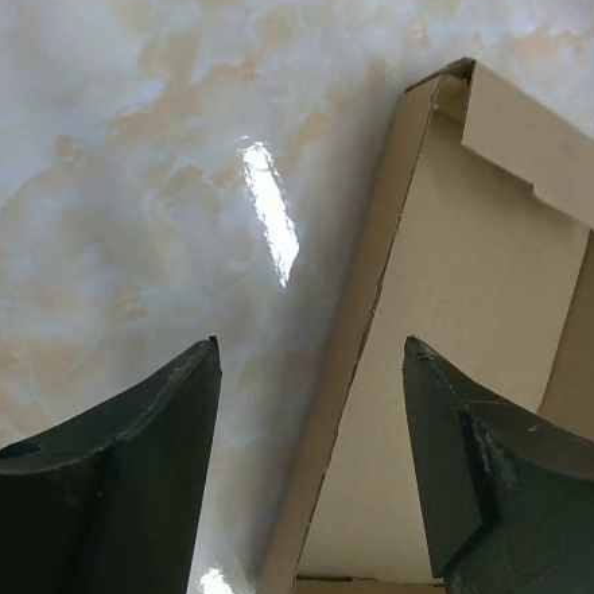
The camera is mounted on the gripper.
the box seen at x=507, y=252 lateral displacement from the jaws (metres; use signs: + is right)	0.090
